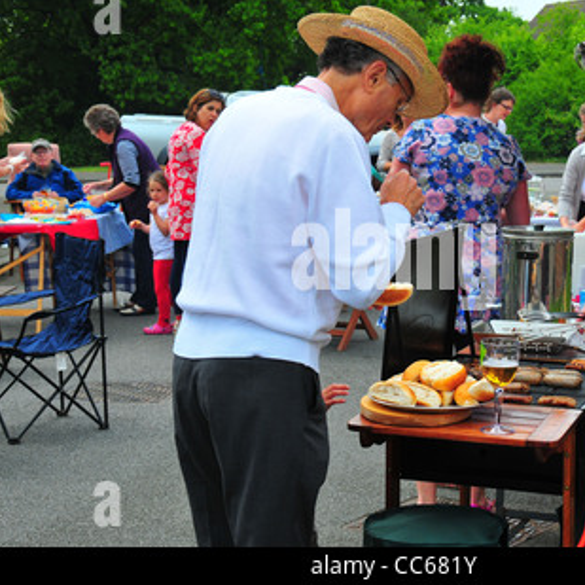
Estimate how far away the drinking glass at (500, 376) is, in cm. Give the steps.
Edges: (500, 335), (500, 435)
Actual span ~ 32.0 cm
Span in pixels = 435 - 335 = 100 px
Focal length ~ 1030 px
Distance from the camera = focal length * actual span / span in pixels = 1030 * 32.0 / 100 = 329.6 cm
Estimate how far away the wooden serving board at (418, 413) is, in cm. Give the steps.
Edges: (360, 406), (469, 417)
Actual span ~ 33.1 cm
Span in pixels = sqrt((469 - 360)**2 + (417 - 406)**2) = 110 px
Distance from the camera = focal length * actual span / span in pixels = 1030 * 33.1 / 110 = 309.9 cm
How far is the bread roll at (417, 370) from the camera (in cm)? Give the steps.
Edges: (403, 379), (430, 362)
Actual span ~ 10.6 cm
Span in pixels = sqrt((430 - 403)**2 + (379 - 362)**2) = 32 px
Distance from the camera = focal length * actual span / span in pixels = 1030 * 10.6 / 32 = 341.2 cm
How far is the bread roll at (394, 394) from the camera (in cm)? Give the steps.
Edges: (367, 391), (415, 397)
Actual span ~ 14.8 cm
Span in pixels = sqrt((415 - 367)**2 + (397 - 391)**2) = 48 px
Distance from the camera = focal length * actual span / span in pixels = 1030 * 14.8 / 48 = 317.6 cm
